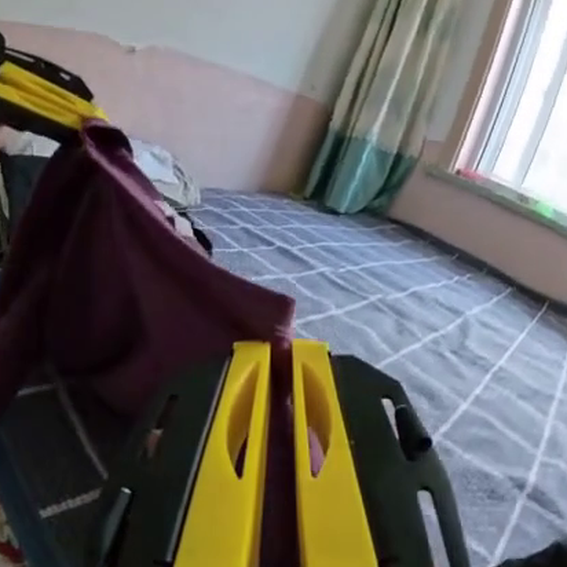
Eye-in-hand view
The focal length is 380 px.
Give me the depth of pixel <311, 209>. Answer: Close to 1.94 meters.
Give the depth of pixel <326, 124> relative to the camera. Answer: I'd say 2.18 meters.
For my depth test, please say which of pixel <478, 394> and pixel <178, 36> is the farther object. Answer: Pixel <178, 36> is farther.
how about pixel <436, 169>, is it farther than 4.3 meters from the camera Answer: nope
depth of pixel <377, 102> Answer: About 1.89 meters from the camera.
